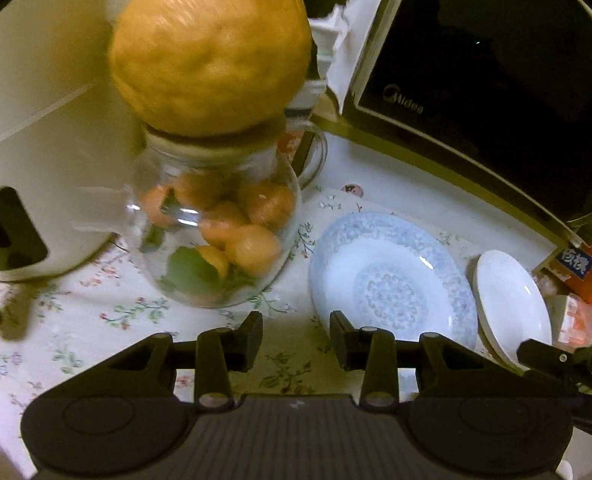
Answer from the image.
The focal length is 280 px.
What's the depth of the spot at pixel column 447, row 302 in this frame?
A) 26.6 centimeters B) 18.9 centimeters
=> A)
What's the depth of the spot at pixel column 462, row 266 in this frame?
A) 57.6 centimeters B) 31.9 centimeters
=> B)
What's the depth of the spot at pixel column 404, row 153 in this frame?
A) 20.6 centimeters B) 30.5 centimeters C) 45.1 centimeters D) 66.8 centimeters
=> B)
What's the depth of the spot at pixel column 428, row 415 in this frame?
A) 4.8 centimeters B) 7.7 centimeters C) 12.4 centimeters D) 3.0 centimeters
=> A)
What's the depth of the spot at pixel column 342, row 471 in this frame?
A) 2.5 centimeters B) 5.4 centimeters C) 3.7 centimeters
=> C)
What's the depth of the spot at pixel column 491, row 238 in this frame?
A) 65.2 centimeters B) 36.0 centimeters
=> B)
